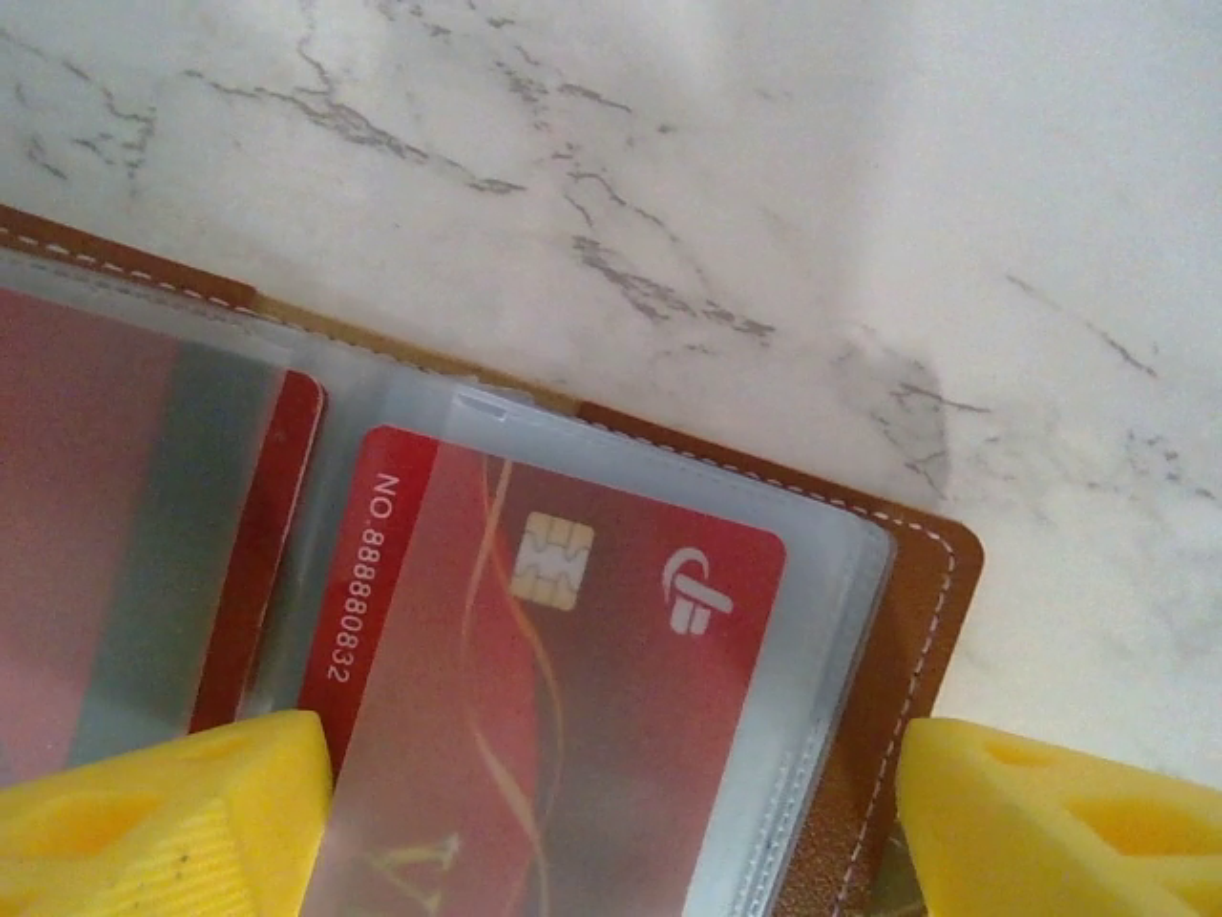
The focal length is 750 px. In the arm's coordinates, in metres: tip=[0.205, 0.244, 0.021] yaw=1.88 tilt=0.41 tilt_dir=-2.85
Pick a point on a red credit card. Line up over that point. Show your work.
Red credit card: at (531, 736)
Going straight down, the gripper lands at: (615, 754)
Gap right in the picture ~ -0.010 m
Gap up in the picture ~ 0.003 m
Picture right, in the arm's axes = (cos(yaw), sin(yaw)) = (cos(1.88), sin(1.88)) = (-0.304, 0.953)
Picture up, in the arm's axes = (-sin(yaw), cos(yaw)) = (-0.953, -0.304)
Move = gap right * picture right + gap up * picture up = -0.010 * (-0.304, 0.953) + 0.003 * (-0.953, -0.304) = (0.000, -0.010) m
New position = tip + move = (0.205, 0.244) + (0.000, -0.010) = (0.205, 0.234) m
Length of the move = sqrt(0.000**2 + (-0.010)**2) = 0.010 m
Lined up already (within 0.02 m)? 0.010 < 0.02, so yes
